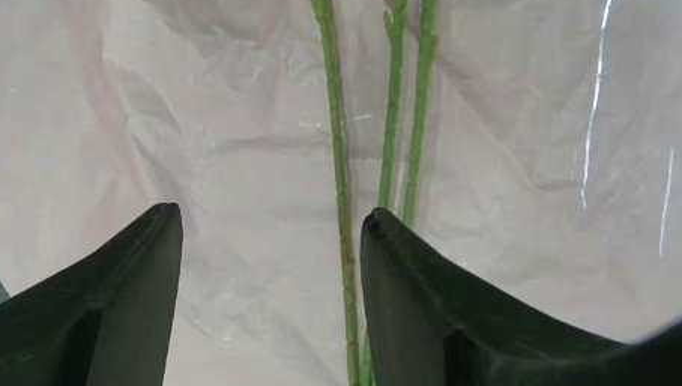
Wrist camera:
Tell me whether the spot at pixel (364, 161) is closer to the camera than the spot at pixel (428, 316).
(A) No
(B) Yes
(A) No
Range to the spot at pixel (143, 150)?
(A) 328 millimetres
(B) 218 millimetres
(A) 328 millimetres
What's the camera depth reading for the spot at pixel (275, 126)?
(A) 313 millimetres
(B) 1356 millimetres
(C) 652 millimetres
(A) 313 millimetres
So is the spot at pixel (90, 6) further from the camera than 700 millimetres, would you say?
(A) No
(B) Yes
(A) No
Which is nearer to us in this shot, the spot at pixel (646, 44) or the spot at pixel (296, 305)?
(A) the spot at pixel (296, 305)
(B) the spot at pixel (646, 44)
(B) the spot at pixel (646, 44)
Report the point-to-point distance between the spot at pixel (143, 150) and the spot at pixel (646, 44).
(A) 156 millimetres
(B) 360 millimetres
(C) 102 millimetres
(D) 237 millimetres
(D) 237 millimetres
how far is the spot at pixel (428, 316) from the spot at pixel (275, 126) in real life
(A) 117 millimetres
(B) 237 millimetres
(B) 237 millimetres
